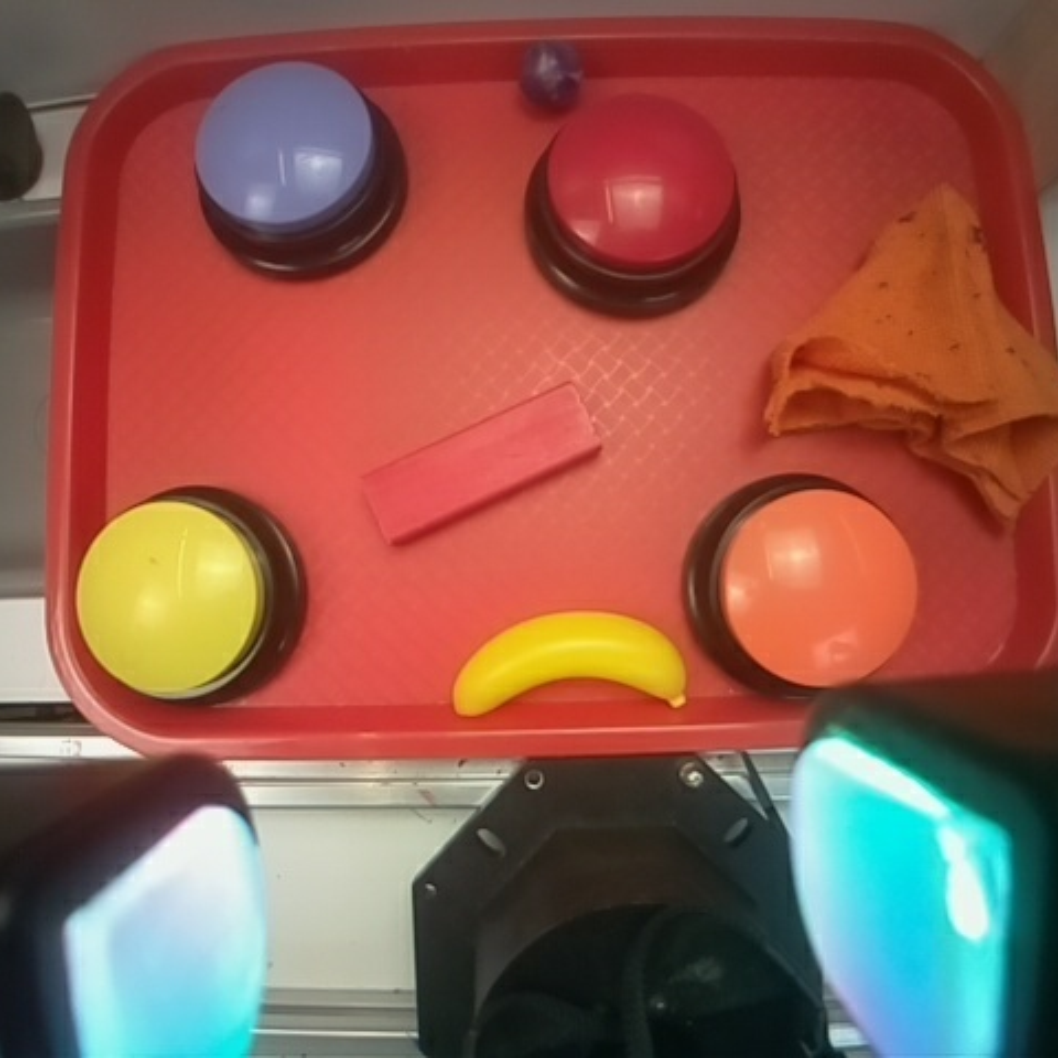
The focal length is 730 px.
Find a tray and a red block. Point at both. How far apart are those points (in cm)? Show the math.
Tray: pixel (314, 375), depth ≈ 29.3 cm
Red block: pixel (481, 461), depth ≈ 28.1 cm
Gap in the image plane ≈ 7.8 cm
Depth gap = 29.3 − 28.1 = 1.2 cm
Straight-line distance = √(gap in the image plane² + depth gap²) = √(7.8² + 1.2²) = 7.9 cm
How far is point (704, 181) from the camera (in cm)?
26.3
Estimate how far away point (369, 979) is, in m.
0.276
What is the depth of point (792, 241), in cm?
30.1
